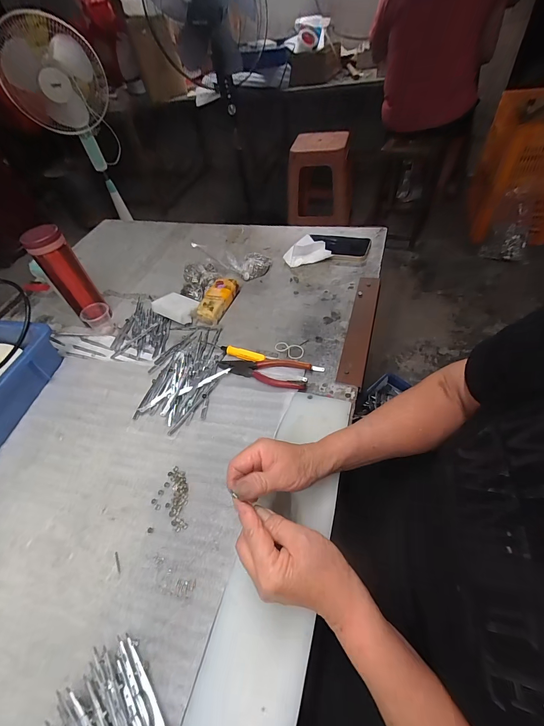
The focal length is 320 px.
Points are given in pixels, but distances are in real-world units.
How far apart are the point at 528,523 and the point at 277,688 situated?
25.2cm

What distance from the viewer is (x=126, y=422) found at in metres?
0.47

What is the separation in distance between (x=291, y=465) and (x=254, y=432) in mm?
130

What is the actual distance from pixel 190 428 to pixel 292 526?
0.768 ft

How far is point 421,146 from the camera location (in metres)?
1.28

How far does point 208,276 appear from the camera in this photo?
0.66m

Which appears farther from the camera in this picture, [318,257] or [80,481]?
[318,257]

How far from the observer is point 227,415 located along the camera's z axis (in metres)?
0.46

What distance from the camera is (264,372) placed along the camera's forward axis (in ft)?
1.66

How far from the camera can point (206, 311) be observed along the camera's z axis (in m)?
0.59

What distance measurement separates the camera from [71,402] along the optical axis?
1.676 feet

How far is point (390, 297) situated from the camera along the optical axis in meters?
1.43

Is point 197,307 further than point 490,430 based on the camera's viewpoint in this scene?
Yes

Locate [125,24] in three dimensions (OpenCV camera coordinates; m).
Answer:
(-0.674, -1.548, 1.499)

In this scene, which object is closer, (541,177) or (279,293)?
(279,293)

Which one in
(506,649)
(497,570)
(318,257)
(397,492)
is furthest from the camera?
(318,257)

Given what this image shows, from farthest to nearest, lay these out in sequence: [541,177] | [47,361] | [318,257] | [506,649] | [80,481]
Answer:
[541,177] > [318,257] > [47,361] > [80,481] > [506,649]

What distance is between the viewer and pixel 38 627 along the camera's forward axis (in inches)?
12.86

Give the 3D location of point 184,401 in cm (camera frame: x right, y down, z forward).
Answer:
(-13.3, 5.9, 47.9)

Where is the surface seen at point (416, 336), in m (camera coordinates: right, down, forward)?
(0.568, -0.102, 1.267)

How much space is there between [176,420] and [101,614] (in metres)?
0.23

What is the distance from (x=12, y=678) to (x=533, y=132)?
1801mm

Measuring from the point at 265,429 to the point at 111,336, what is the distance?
37.1cm
